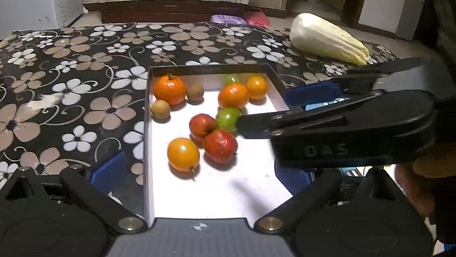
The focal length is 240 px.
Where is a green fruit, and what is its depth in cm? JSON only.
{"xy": [227, 116], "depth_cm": 26.9}
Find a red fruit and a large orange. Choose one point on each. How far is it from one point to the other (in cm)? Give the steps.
Red fruit: at (220, 145), depth ≈ 23.1 cm
Large orange: at (169, 89), depth ≈ 29.9 cm
Offset in the image plane ≈ 8.3 cm
Depth offset = 29.9 - 23.1 = 6.8 cm
Distance = sqrt(offset in the image plane^2 + depth offset^2) = sqrt(8.3^2 + 6.8^2) = 10.7 cm
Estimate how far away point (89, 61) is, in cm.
40.4
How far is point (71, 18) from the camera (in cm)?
176.0
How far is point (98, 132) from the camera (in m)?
0.272
